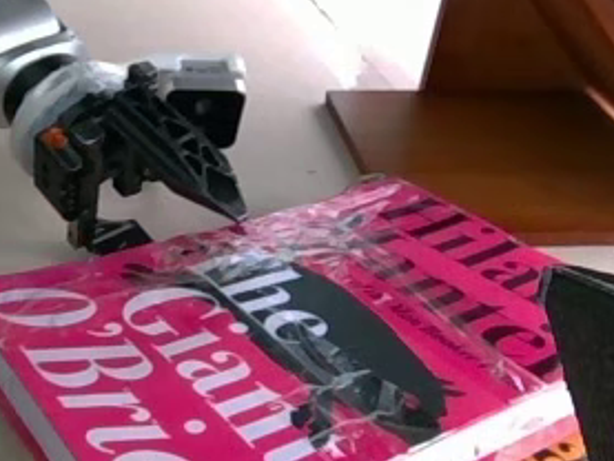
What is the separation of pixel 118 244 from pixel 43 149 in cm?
6.4

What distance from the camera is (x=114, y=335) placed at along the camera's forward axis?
28.9 cm

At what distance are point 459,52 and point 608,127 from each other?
3.91 inches

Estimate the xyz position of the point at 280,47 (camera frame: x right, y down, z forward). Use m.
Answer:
(-0.021, -0.135, 0.649)

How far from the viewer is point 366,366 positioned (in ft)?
0.951

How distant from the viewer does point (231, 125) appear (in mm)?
407

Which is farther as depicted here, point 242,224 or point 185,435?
point 242,224

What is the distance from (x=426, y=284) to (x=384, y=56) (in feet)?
1.152

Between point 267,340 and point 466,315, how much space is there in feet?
0.240

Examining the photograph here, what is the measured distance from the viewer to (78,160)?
1.172 ft

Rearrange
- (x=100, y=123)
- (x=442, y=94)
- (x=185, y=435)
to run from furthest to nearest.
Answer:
(x=442, y=94) > (x=100, y=123) > (x=185, y=435)

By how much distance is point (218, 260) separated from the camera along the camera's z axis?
33.7 centimetres

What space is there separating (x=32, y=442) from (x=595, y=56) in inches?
14.22

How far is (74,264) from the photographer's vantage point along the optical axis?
0.324 meters

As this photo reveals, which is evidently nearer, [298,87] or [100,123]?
[100,123]

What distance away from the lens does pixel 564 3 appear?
1.476 ft

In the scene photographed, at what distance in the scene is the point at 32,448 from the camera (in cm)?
26.7

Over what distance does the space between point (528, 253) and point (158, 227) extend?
17.6cm

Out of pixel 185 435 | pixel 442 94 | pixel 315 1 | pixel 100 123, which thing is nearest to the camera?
pixel 185 435

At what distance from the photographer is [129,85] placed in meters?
0.369

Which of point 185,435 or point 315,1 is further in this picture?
point 315,1

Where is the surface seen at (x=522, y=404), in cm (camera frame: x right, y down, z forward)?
(6.4, 5.3, 28.5)

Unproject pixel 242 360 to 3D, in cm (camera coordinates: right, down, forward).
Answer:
(-2.1, 4.2, 28.6)
